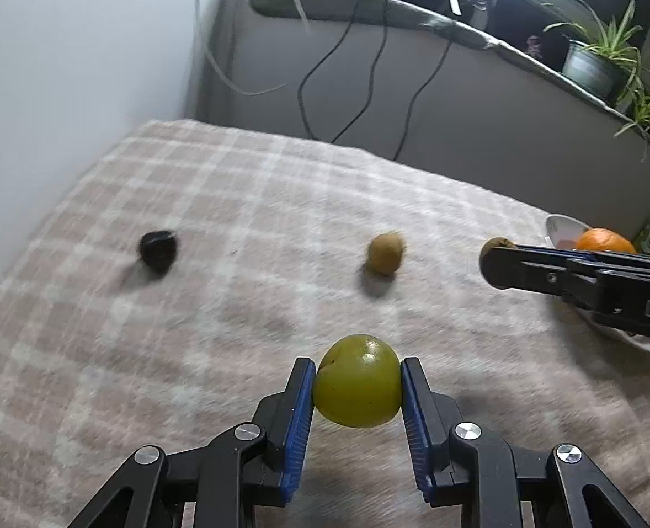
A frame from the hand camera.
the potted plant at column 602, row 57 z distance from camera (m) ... 0.455
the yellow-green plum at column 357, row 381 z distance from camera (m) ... 0.104
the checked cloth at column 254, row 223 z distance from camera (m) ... 0.228
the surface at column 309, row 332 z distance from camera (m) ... 0.172
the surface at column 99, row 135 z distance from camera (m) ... 0.268
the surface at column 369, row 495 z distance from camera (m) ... 0.113
